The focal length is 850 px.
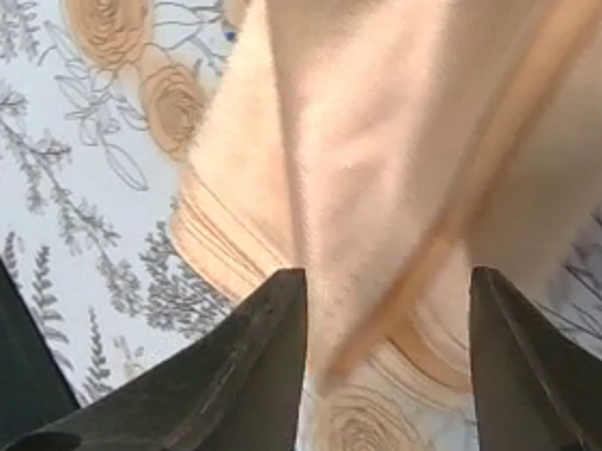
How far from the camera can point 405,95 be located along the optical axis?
0.175 metres

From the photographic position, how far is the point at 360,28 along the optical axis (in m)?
0.178

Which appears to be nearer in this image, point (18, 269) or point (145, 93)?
point (145, 93)

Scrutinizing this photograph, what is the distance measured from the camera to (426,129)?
0.567 feet

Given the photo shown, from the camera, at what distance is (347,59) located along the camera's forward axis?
18.0 centimetres

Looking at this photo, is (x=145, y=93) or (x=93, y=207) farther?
(x=93, y=207)

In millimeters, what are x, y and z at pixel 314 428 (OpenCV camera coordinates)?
(4, 55, 232)

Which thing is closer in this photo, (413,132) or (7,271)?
(413,132)

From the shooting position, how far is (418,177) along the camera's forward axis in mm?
173

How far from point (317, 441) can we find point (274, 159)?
0.083 m

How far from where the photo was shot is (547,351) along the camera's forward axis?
0.099 m

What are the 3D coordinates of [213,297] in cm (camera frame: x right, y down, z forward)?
(-2.4, 2.0, 24.7)

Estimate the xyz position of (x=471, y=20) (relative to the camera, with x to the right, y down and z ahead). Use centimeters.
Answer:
(3.4, -4.1, 16.3)

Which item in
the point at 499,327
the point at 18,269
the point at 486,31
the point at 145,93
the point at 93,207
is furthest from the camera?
the point at 18,269

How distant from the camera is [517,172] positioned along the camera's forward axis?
0.551 ft

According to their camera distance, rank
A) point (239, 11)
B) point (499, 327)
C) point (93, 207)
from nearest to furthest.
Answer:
point (499, 327) < point (239, 11) < point (93, 207)

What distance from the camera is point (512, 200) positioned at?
17.0 centimetres

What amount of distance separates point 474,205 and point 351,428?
79mm

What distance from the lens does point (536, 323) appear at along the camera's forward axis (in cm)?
11.1

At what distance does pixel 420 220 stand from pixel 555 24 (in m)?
0.048

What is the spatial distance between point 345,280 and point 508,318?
7.3 cm

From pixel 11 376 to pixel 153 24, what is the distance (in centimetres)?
16.3

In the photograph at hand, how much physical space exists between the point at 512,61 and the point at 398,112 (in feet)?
0.092
